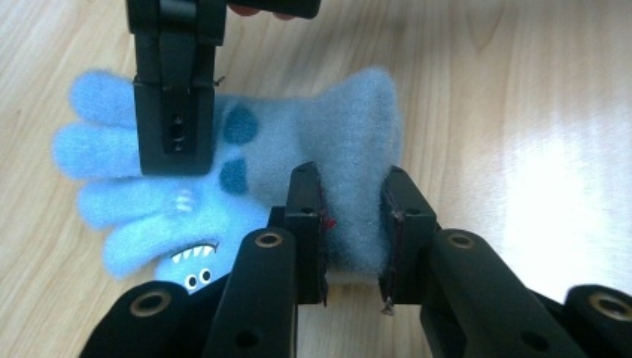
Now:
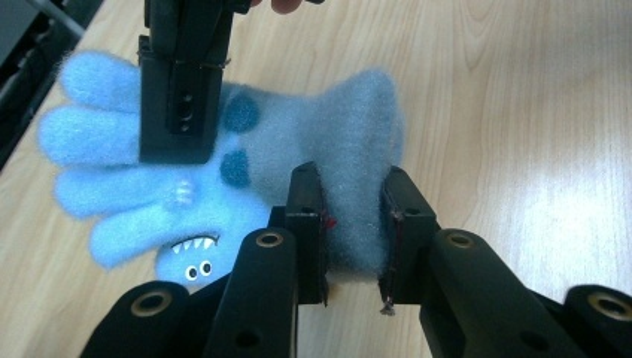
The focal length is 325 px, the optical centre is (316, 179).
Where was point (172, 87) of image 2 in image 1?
moved
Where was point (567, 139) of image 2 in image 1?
out of view
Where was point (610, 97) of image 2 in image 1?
out of view
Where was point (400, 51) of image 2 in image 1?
[367, 23]
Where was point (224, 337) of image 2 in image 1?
on the gripper
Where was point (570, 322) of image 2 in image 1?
on the gripper
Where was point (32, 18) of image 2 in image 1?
out of view
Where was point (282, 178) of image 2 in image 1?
moved
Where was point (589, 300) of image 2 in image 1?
on the gripper
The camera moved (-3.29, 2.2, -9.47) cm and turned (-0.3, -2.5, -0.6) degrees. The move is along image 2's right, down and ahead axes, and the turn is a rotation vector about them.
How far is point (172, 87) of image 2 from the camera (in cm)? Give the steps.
In image 1: it moved, so can't triangulate
Depth by eye ≈ 9.9 cm
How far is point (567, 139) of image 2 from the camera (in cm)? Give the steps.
In image 1: out of view, so can't triangulate
Depth by eye ≈ 19.7 cm
